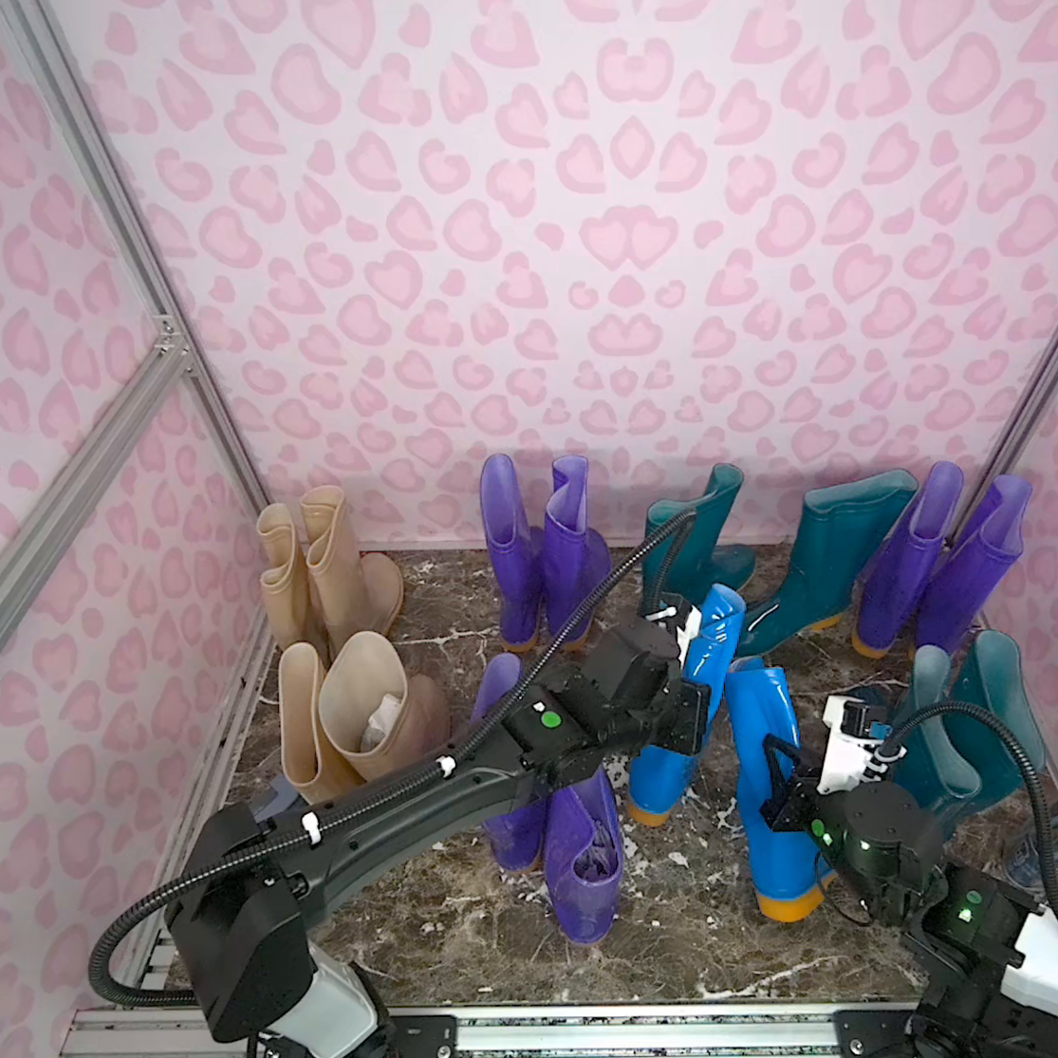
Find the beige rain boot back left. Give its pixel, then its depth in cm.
(275, 525), 90.1 cm
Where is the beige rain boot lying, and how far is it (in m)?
(298, 659), 0.777 m
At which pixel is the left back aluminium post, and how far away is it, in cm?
(233, 495), 113.4 cm
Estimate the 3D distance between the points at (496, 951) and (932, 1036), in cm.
45.4
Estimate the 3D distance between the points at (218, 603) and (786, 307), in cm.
93.5
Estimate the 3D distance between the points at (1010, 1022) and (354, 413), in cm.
107.5
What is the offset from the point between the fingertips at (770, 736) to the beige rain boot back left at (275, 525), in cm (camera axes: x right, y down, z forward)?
-59.2, -24.3, 13.8
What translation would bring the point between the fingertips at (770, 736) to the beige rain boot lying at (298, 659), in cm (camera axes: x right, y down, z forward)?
-51.3, -8.2, 1.4
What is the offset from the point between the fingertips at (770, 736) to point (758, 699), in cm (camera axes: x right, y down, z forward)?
-1.5, -4.1, -1.3
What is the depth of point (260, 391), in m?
1.040
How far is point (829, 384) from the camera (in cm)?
104.1
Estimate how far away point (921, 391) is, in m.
1.053
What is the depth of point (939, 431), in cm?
110.5
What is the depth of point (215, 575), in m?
1.083
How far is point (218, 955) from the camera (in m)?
0.443
